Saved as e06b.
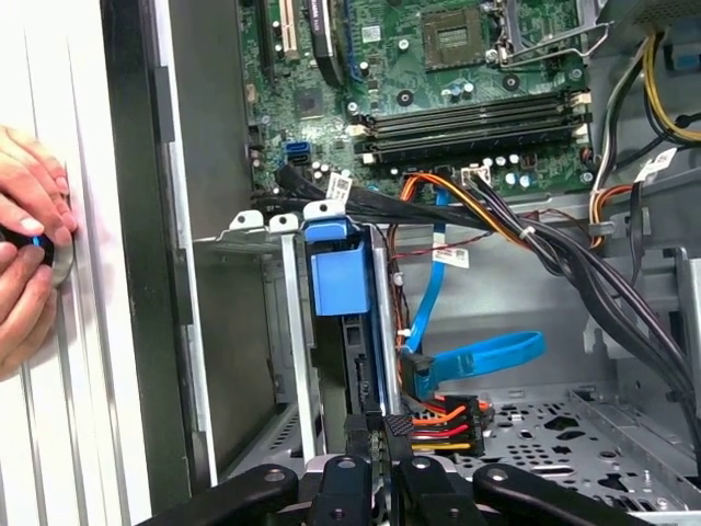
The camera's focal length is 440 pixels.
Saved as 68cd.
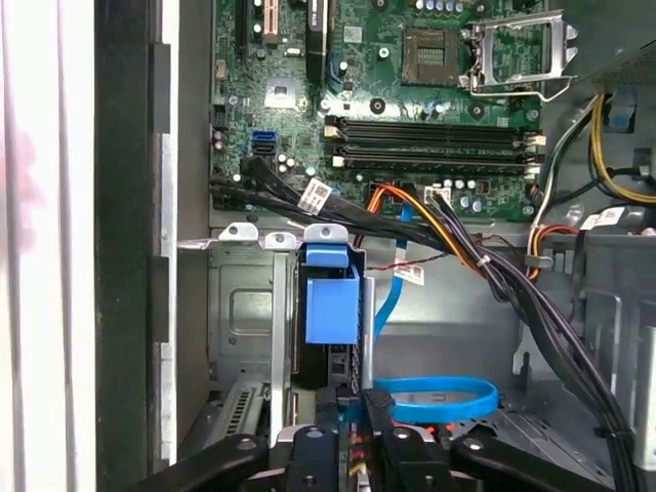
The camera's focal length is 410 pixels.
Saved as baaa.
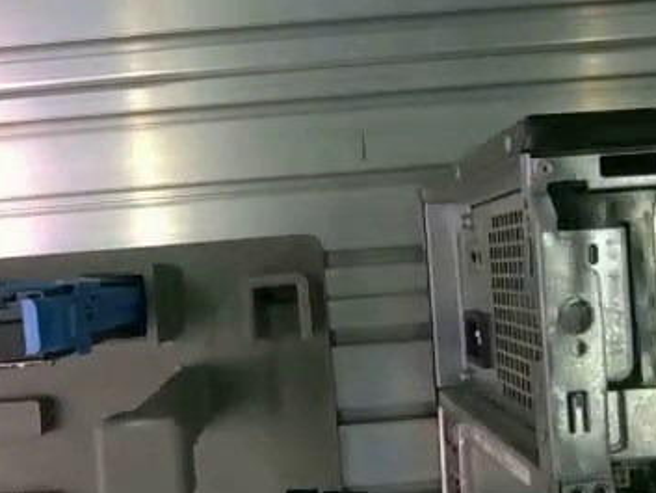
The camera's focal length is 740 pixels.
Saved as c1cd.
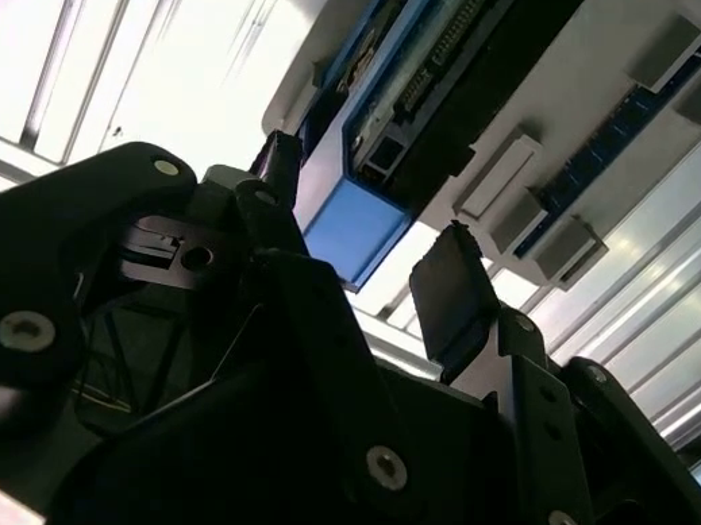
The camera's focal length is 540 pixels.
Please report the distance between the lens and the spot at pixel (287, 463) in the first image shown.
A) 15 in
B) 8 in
B) 8 in
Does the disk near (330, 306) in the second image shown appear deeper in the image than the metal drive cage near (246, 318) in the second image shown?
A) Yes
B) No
B) No
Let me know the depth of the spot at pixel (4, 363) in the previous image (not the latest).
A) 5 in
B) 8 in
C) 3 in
B) 8 in
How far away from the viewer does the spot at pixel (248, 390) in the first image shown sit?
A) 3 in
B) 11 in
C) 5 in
B) 11 in
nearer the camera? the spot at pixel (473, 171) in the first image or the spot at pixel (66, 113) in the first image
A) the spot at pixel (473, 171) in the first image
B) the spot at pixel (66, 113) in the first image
A) the spot at pixel (473, 171) in the first image
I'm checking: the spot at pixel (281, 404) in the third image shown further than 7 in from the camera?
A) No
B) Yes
B) Yes
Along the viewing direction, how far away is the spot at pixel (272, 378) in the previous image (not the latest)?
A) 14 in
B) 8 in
A) 14 in
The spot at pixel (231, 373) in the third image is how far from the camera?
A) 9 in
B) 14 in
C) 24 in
B) 14 in
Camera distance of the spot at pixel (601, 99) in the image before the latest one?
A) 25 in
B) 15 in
B) 15 in
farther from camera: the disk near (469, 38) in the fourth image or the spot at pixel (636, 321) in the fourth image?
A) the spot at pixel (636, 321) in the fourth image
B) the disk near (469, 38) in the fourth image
A) the spot at pixel (636, 321) in the fourth image
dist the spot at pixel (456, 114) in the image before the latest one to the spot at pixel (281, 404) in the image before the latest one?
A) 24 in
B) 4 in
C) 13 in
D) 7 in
D) 7 in
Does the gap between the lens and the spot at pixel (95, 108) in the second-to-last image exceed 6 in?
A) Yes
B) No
A) Yes
